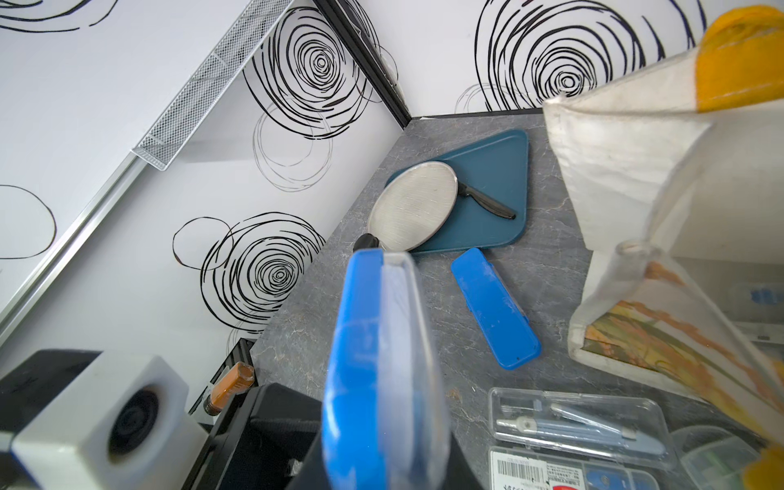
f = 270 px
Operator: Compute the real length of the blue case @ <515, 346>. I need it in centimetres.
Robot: 15.4
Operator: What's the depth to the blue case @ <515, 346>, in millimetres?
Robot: 305
